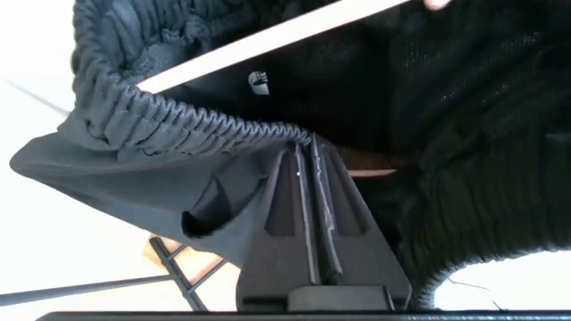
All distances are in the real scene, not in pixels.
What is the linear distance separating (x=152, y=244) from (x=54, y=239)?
0.448 m

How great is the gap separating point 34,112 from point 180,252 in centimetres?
86.6

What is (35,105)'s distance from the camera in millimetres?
540

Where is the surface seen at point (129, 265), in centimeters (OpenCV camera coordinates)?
(-66.6, 46.3, 128.3)

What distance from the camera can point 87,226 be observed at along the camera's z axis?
0.940 metres

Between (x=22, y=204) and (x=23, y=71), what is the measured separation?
37.5 centimetres

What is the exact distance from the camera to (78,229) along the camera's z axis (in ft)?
3.014

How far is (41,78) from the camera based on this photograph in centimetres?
51.3

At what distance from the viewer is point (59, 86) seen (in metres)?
0.545

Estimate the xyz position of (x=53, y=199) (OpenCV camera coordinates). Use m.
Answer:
(-0.585, 0.101, 0.751)

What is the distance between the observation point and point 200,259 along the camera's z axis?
4.076ft

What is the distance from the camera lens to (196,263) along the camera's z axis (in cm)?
124.4

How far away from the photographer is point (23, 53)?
468 mm

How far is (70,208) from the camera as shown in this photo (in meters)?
0.818

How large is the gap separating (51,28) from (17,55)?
6.6cm

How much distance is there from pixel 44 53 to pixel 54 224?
546 mm

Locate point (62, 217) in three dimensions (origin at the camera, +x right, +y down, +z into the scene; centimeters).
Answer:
(-61.9, 16.1, 82.4)
